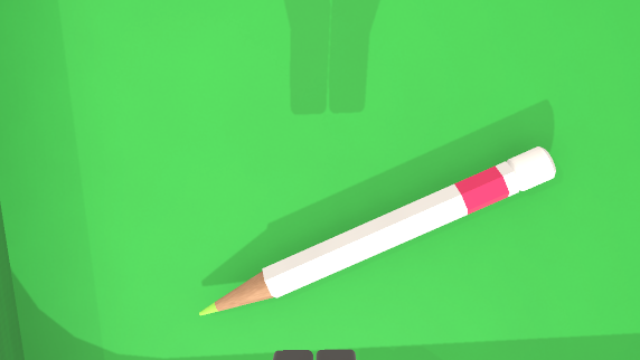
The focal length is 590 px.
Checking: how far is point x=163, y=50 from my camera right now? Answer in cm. 17.1 cm
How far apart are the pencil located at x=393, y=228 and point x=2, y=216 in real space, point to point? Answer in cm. 11.8 cm
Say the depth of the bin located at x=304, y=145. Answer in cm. 17.5 cm
